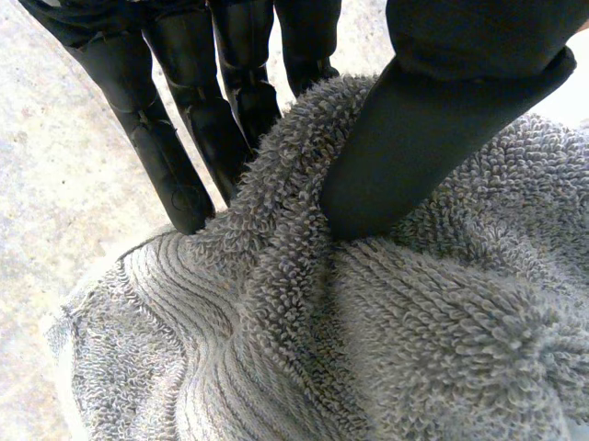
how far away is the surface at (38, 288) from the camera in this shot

55.2 centimetres

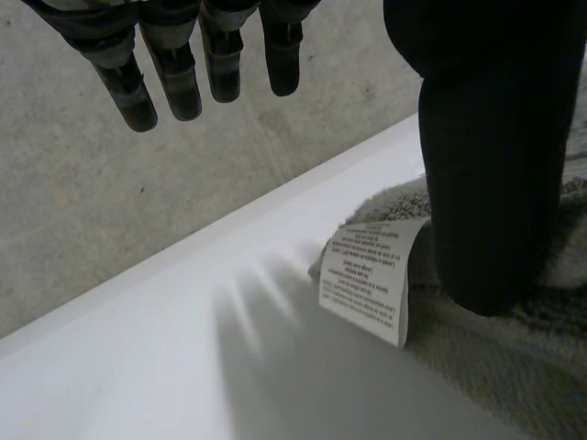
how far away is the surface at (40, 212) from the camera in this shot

53.1 centimetres

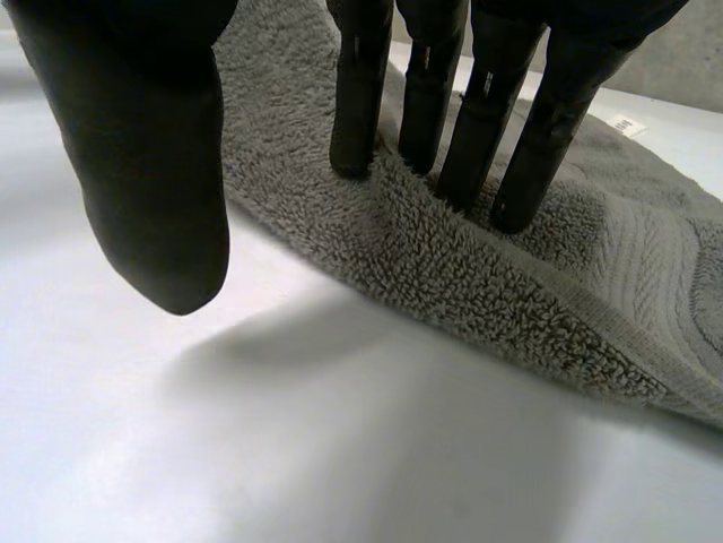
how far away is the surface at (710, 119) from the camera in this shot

51.6 centimetres

